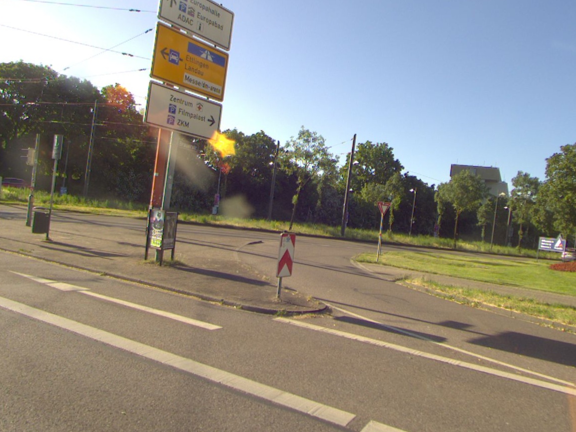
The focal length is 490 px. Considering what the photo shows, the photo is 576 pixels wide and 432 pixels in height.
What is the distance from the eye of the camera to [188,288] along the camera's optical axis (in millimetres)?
9368

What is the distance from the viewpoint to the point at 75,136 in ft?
176

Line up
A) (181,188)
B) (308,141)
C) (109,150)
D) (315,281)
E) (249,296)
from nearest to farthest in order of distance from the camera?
(249,296)
(315,281)
(308,141)
(109,150)
(181,188)

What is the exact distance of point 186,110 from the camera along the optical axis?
11802 millimetres

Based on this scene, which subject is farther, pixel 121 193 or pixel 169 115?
pixel 121 193

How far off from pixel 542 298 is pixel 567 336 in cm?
802

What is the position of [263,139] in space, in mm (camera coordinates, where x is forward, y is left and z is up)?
(69539, 3478, 10309)

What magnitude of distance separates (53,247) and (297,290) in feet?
23.4

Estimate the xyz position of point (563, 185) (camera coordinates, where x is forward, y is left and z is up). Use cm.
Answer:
(3500, -1961, 207)

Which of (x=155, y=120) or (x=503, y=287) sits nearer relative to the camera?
(x=155, y=120)

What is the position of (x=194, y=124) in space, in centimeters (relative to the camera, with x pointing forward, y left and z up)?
(1202, 227, 213)

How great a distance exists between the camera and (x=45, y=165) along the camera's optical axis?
55346 millimetres

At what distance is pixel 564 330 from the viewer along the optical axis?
10.3m

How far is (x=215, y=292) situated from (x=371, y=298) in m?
4.09

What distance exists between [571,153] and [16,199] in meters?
38.2

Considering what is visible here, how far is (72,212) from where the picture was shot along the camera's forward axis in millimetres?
30855

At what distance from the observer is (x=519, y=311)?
11.5m

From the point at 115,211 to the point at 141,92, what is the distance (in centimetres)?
2839

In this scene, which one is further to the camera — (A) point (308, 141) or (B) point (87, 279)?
(A) point (308, 141)

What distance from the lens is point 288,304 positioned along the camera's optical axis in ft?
29.0

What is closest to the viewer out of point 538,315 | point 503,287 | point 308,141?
point 538,315

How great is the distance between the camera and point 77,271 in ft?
33.8

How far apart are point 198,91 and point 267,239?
63.0 feet
